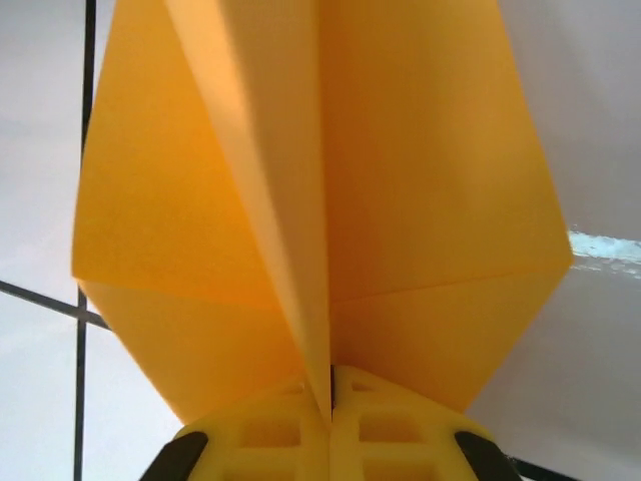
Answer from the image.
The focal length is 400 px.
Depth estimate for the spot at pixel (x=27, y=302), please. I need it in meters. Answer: Approximately 0.136 meters.
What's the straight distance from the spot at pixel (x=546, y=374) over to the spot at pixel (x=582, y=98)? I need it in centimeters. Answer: Looks like 5.6 centimeters.
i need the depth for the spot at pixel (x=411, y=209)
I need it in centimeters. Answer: 8.0 centimeters or so.
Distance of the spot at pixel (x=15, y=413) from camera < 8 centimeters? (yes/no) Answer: No
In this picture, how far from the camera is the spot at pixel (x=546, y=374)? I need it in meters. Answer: The spot at pixel (x=546, y=374) sits about 0.084 meters away.
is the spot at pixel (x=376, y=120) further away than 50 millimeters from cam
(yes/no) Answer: Yes
